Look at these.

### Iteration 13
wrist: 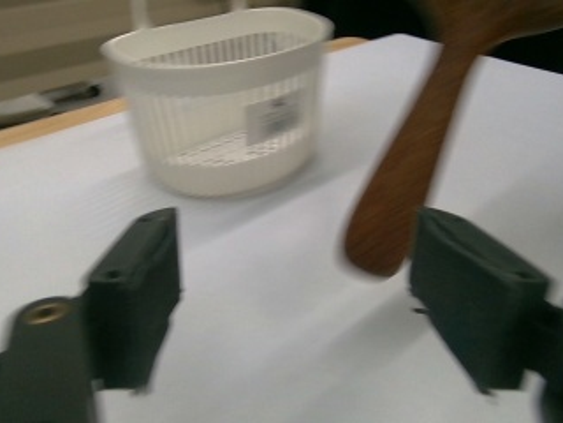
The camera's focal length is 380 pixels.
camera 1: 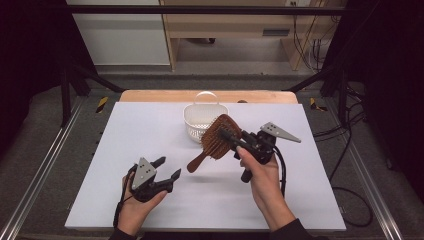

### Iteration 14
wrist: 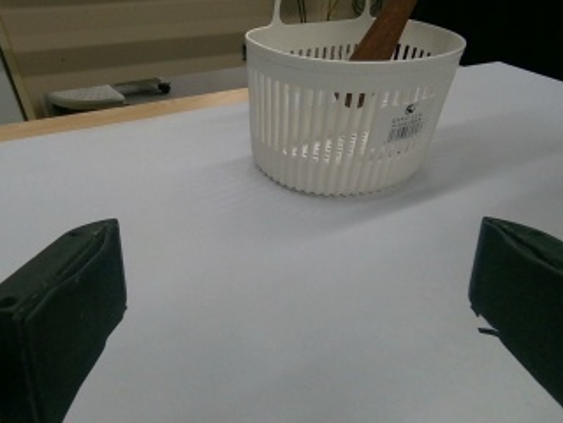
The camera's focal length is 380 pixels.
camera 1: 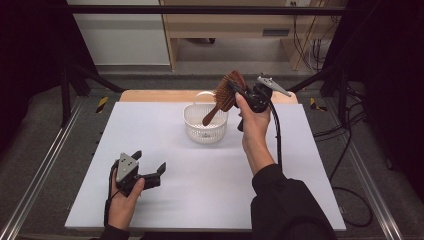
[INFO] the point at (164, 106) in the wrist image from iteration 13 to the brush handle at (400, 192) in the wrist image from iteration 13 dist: 15.7 centimetres
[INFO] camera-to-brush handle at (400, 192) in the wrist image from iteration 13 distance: 16.9 centimetres
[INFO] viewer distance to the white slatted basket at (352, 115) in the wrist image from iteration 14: 24.9 centimetres
